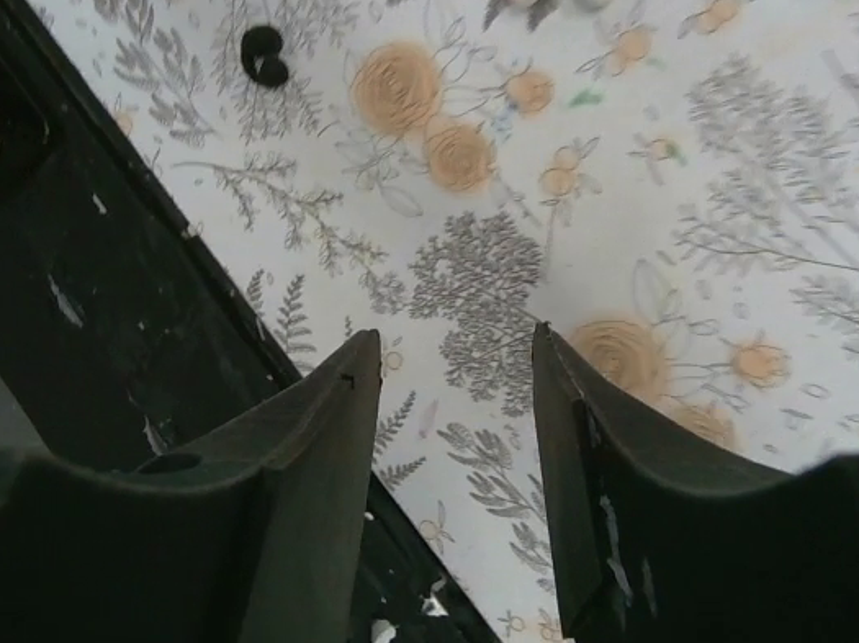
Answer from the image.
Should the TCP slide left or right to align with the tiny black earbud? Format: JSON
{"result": "left"}
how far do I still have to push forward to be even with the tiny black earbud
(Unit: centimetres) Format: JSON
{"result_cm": 17.5}
